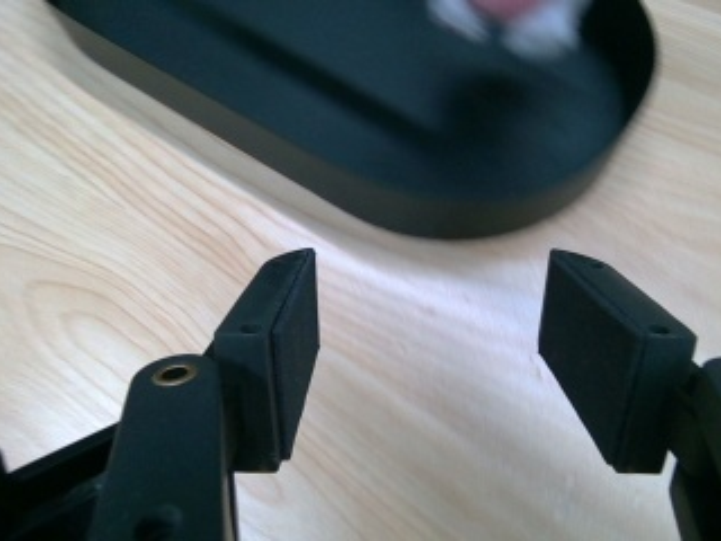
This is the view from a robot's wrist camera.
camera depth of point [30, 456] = 0.166 m
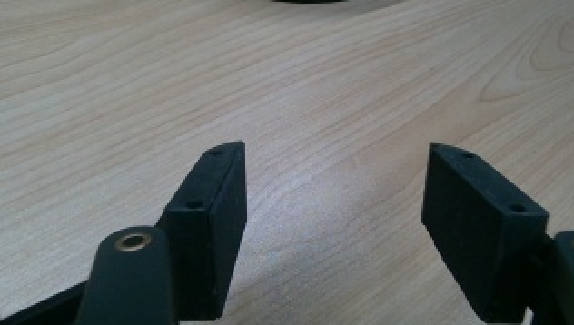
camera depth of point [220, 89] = 0.170 m
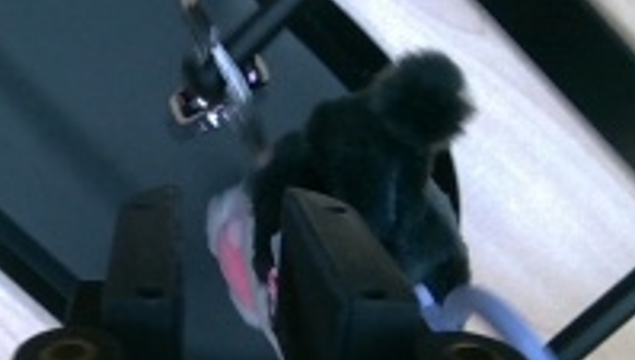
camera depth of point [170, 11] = 0.274 m
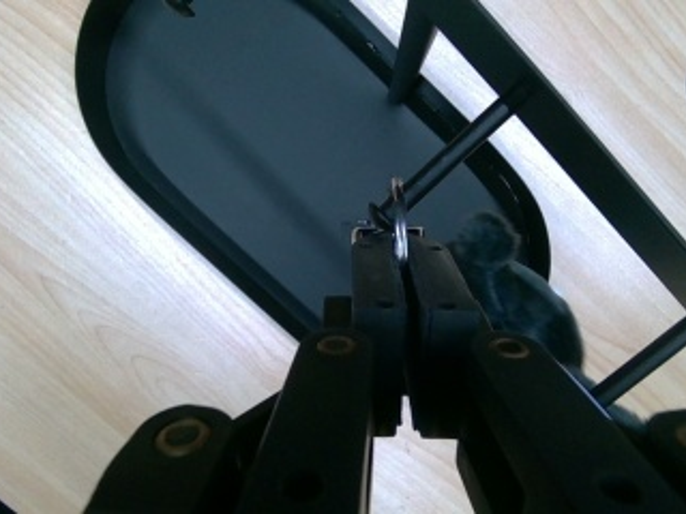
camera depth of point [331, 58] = 0.273 m
